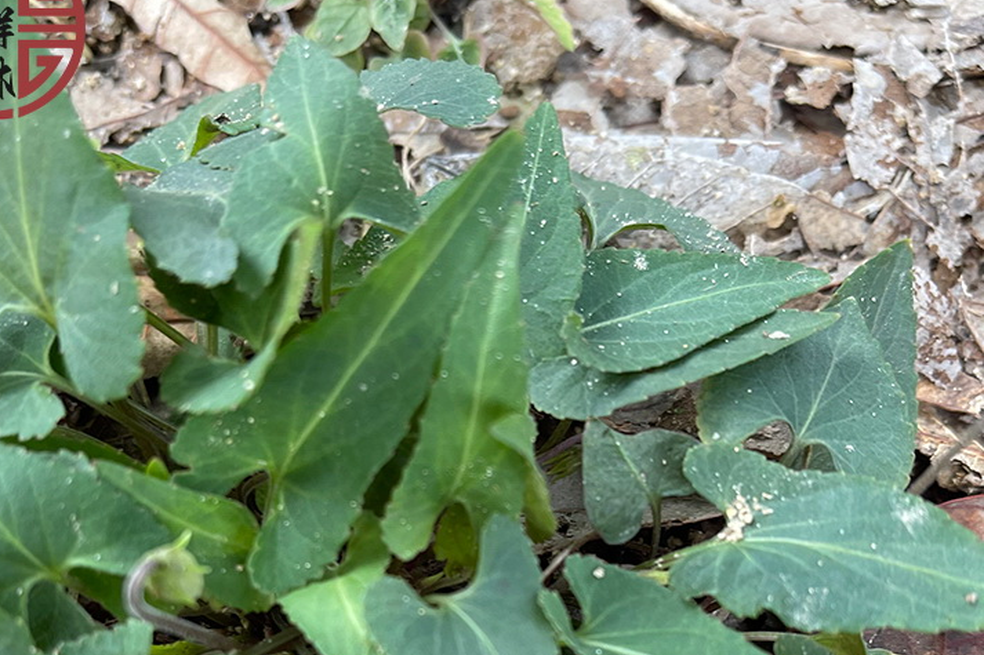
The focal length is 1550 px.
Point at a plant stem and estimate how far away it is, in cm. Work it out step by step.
Position in the image: (326, 268)
Edge pixels: (325, 312), (327, 229)
Size in the image = sqrt((327 - 325)^2 + (312 - 229)^2) = 83 px
Actual size: about 1.3 cm
Distance from the camera = focal length * actual size / size in the image = 1550 * 1.3 / 83 = 24.3 cm
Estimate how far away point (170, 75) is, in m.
0.34
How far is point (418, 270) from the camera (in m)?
0.21
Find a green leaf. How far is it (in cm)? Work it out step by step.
Position in the image: (348, 384)
Edge pixels: (253, 578), (514, 139)
Size in the image = sqrt((514 - 253)^2 + (578 - 139)^2) = 511 px
Actual size: about 7.2 cm
Distance from the camera = focal length * actual size / size in the image = 1550 * 7.2 / 511 = 21.8 cm
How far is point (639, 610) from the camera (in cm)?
21.9
